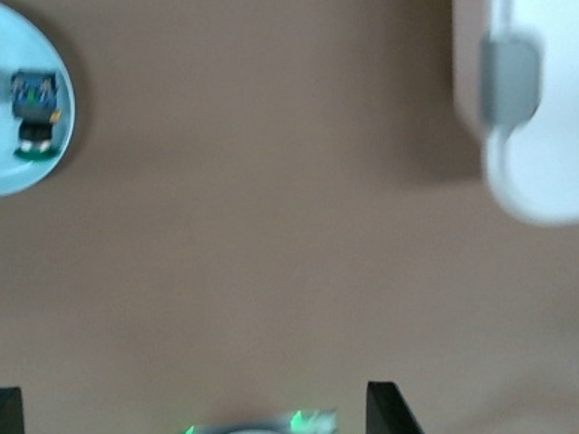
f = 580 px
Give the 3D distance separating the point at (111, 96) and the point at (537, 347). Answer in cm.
56.7cm
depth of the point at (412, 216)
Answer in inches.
24.1in
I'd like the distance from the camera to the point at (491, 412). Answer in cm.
77.4cm
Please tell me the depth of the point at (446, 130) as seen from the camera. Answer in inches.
22.4in
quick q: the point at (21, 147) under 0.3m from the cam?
no
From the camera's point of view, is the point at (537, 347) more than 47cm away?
yes
